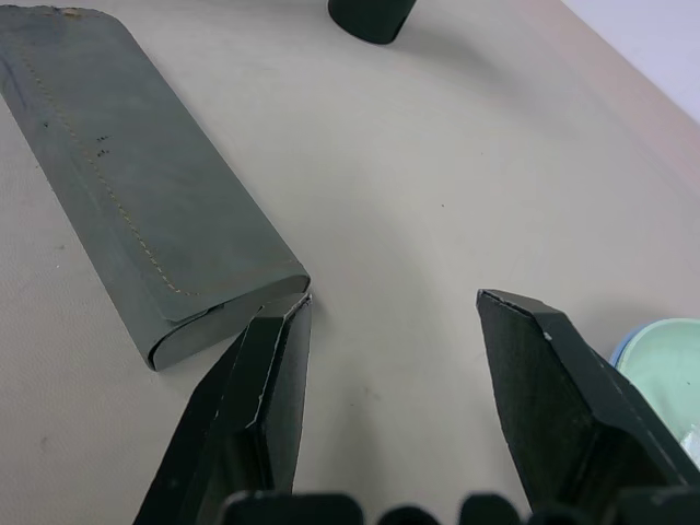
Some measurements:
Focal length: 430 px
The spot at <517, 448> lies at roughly 76 millimetres from the camera.
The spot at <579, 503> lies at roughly 61 millimetres from the camera.
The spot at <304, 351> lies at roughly 98 millimetres from the camera.
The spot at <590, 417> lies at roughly 57 millimetres from the camera.
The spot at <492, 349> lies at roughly 91 millimetres from the camera.
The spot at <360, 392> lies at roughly 111 millimetres from the camera.
